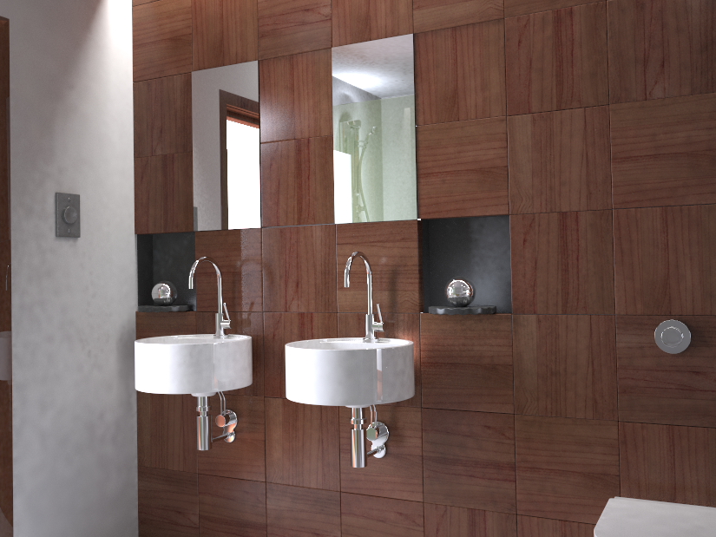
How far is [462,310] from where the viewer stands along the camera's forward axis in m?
2.44

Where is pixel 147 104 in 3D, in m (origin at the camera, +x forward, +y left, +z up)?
(3.14, 0.86, 0.68)

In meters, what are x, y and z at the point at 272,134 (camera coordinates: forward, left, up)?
(2.87, 0.32, 0.50)

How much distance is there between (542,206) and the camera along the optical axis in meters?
2.42

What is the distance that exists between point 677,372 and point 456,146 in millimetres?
972

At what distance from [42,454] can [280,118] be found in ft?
4.87

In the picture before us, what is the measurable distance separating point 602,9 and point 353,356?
1295 millimetres

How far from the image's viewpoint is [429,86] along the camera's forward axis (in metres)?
2.59

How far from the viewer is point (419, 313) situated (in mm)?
2618

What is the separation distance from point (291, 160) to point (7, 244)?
103 centimetres

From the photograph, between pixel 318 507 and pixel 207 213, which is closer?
pixel 318 507

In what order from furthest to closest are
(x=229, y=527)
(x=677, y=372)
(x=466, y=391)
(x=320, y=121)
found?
(x=229, y=527), (x=320, y=121), (x=466, y=391), (x=677, y=372)

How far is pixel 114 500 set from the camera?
3.06 metres

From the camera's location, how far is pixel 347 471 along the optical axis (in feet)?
8.97

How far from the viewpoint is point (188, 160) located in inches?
120

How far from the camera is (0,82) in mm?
2601

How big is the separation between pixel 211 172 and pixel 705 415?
1.92 metres

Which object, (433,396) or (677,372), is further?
(433,396)

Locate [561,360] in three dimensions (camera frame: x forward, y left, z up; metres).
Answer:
(2.40, -0.63, -0.28)

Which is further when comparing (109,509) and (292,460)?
(109,509)

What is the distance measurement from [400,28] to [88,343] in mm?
1654

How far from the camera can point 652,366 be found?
7.47 feet

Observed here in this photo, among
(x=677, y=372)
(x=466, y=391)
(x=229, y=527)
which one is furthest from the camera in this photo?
(x=229, y=527)
